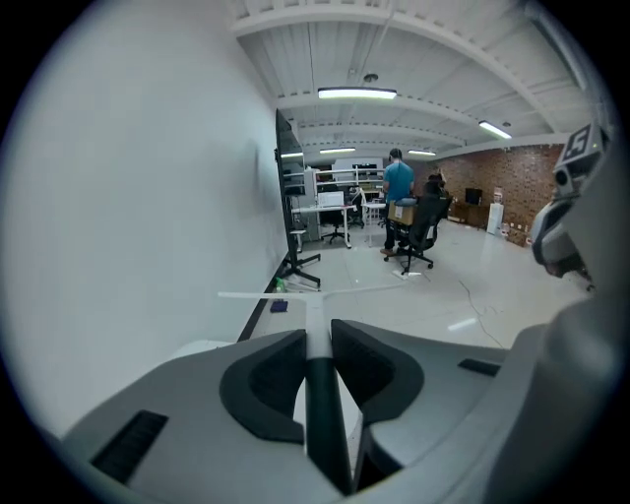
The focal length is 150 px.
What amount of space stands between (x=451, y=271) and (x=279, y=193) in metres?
2.717

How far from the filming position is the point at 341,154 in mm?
4353

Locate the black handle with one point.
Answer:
(321,399)

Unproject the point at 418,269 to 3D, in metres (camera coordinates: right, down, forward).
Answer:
(1.370, 0.247, 1.751)

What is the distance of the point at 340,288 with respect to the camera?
160.1 centimetres

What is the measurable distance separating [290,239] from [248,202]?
2.126ft

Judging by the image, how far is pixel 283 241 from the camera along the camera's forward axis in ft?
7.428

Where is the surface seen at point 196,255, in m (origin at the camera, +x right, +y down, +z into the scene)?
(-0.612, 0.024, 0.639)

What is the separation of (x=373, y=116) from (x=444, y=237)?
3.566m

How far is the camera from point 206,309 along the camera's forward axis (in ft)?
2.154

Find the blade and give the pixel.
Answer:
(284, 294)

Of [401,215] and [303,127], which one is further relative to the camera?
[303,127]

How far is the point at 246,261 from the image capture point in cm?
115.8

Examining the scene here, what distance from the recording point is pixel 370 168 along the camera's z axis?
4565 mm

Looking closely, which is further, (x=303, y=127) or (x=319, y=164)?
(x=319, y=164)

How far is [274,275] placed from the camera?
1.769 m

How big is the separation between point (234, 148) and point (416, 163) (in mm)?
6761

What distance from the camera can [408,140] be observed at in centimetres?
388.7

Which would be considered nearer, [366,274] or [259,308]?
[259,308]
